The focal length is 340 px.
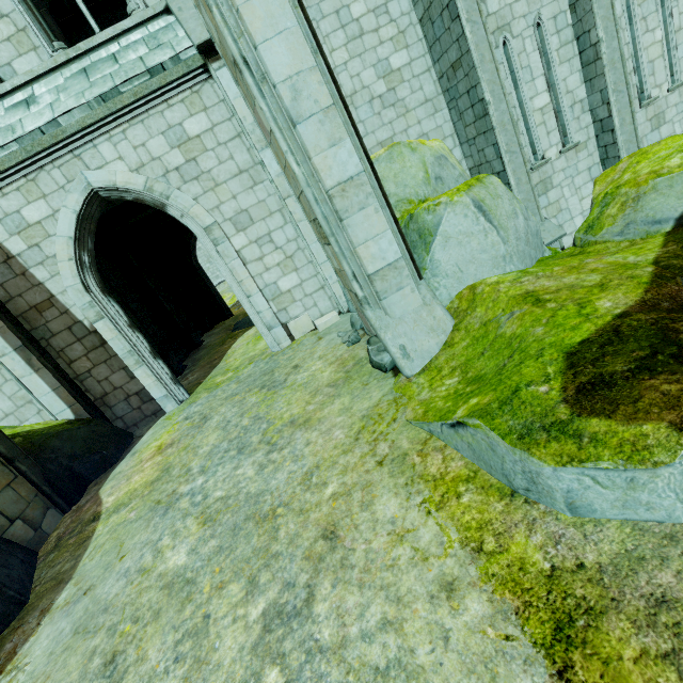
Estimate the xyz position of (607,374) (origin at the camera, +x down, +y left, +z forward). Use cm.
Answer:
(21, -176, 225)

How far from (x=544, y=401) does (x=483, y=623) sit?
1350mm

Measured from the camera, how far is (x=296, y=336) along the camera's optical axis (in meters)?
8.52

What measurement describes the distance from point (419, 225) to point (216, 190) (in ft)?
15.8

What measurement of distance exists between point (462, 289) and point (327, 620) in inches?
152

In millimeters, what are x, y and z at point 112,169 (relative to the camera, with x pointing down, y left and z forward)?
(-3482, 4624, 6898)

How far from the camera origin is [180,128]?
6.94m

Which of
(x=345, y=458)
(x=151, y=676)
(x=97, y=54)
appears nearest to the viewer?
(x=151, y=676)

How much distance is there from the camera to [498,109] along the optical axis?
26.0ft

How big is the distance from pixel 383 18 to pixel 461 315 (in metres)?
8.56

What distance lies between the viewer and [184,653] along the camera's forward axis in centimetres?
254

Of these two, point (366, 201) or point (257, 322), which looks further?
point (257, 322)

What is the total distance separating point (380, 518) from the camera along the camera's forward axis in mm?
2729

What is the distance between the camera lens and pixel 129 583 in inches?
139

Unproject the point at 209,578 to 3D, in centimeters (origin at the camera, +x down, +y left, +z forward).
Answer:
(212, 118, 305)

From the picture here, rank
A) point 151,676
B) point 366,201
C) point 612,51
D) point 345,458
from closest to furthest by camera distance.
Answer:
point 151,676, point 345,458, point 366,201, point 612,51

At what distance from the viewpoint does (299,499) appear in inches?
133

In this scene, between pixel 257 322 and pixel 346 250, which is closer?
pixel 346 250

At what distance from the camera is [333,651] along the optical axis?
2.07 metres

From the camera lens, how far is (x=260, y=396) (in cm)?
629

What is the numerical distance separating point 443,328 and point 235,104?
6147 millimetres

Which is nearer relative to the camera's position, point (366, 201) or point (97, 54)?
point (366, 201)

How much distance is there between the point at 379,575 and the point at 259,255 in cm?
695
